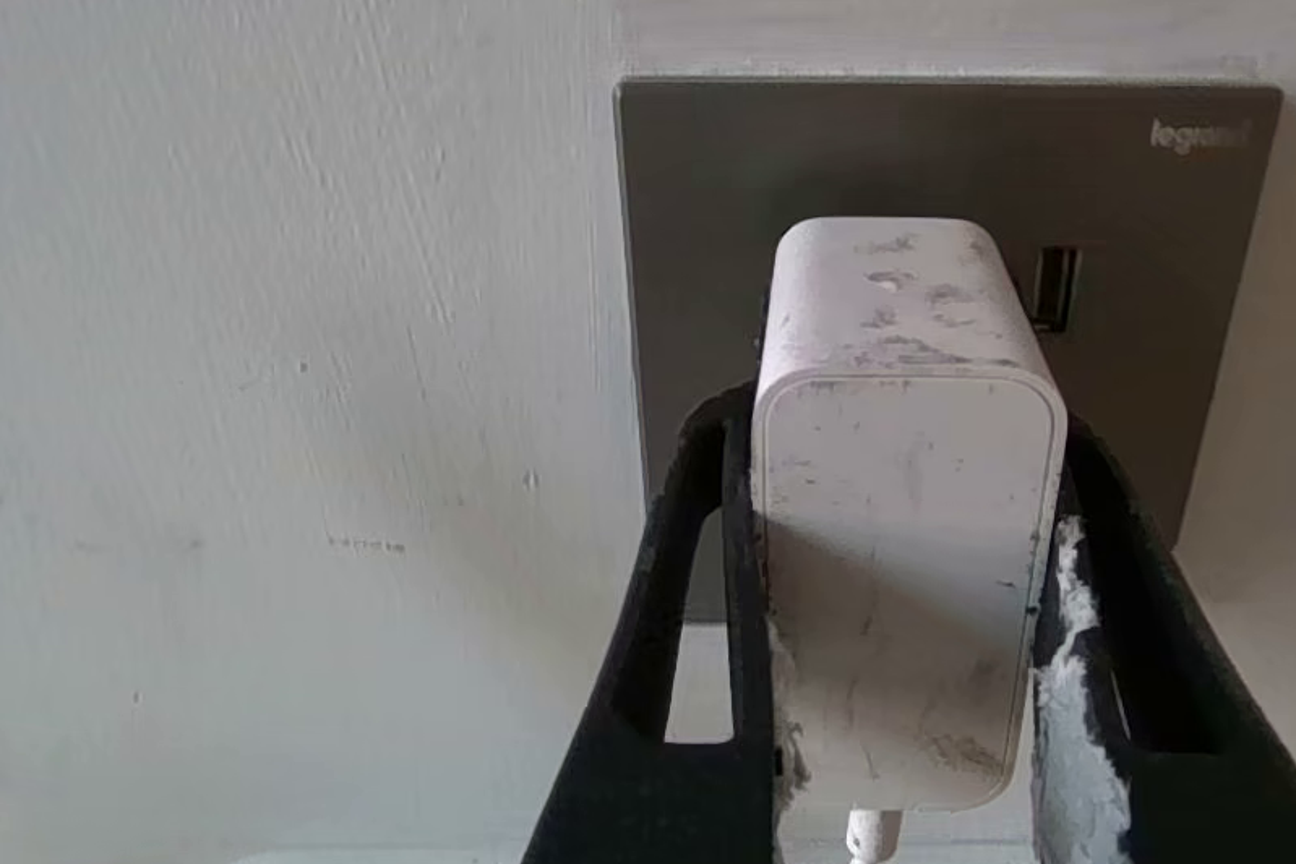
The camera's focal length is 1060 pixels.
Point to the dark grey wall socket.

(x=949, y=169)

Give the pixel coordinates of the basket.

not in the image

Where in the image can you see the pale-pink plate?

pale-pink plate not found

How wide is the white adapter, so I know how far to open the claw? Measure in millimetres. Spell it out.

twenty-seven millimetres

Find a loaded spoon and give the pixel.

not in frame

